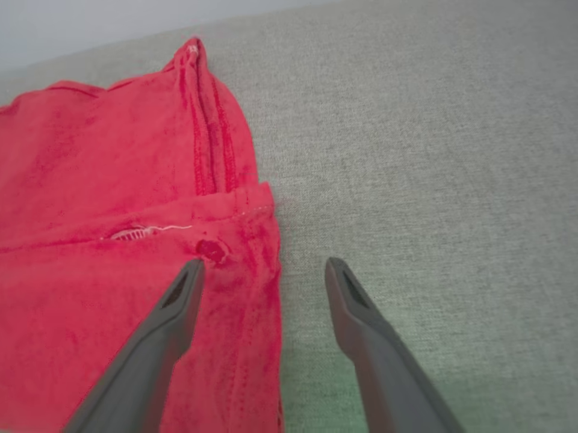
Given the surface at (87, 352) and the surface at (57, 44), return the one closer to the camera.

The surface at (87, 352).

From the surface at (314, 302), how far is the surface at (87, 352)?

0.102 m.

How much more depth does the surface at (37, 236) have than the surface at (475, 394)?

0.029 m.

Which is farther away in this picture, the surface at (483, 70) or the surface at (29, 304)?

The surface at (483, 70).

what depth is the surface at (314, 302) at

0.134 m.

